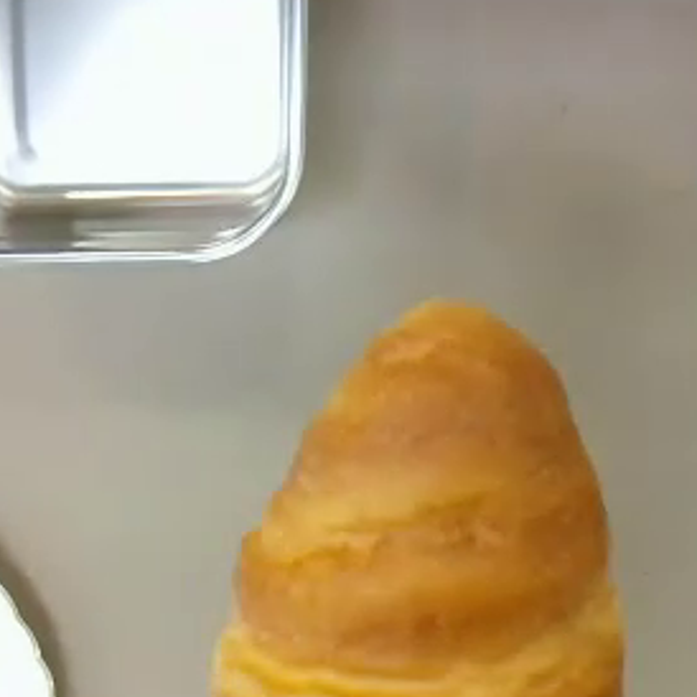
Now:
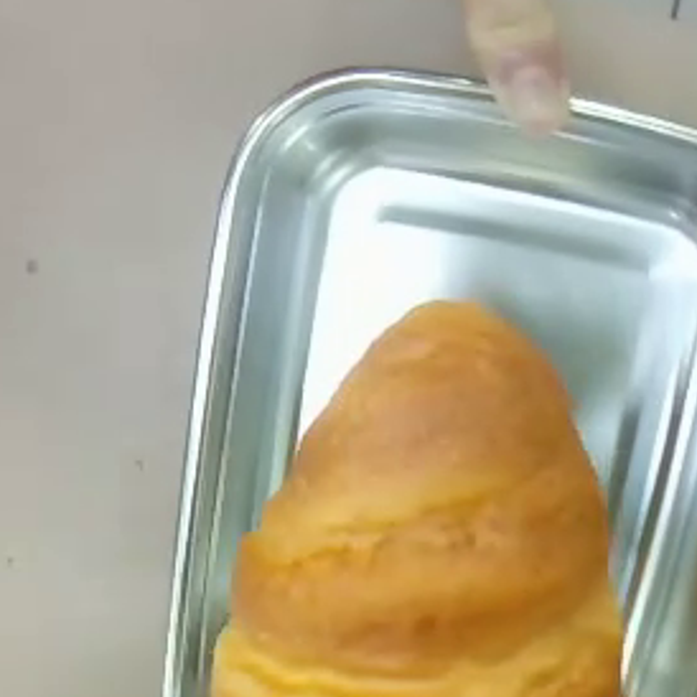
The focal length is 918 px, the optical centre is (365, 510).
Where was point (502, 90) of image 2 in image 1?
out of view
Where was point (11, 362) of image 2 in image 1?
out of view
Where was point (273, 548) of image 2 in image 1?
moved
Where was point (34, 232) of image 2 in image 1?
out of view
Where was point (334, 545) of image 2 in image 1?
moved
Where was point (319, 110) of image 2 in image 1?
out of view
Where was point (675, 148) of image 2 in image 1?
out of view
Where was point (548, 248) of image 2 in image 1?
out of view
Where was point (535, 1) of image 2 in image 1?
out of view
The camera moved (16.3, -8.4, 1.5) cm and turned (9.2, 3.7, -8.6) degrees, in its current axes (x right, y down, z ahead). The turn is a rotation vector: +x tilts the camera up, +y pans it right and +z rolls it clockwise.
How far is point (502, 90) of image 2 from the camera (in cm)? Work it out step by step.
Same point in image 1: out of view, so can't triangulate
Estimated depth ≈ 15.9 cm
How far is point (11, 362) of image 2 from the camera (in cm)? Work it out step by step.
Same point in image 1: out of view, so can't triangulate
Estimated depth ≈ 24.3 cm
